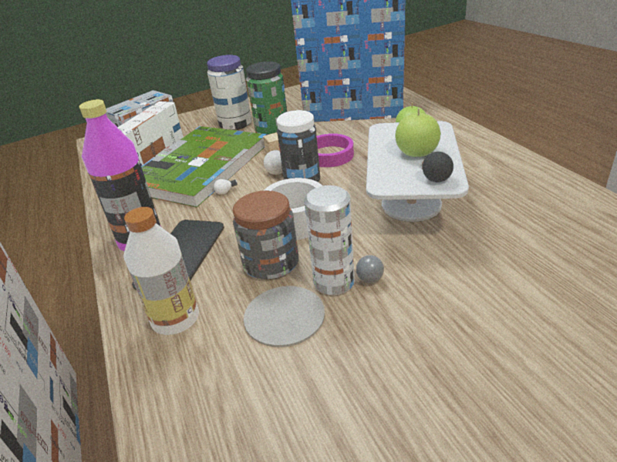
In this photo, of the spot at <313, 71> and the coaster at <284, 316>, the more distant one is the spot at <313, 71>.
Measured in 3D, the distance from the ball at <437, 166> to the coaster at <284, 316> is 26.7 centimetres.
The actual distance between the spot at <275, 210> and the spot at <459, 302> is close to 24.9 centimetres.
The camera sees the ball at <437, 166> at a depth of 62.0 centimetres.
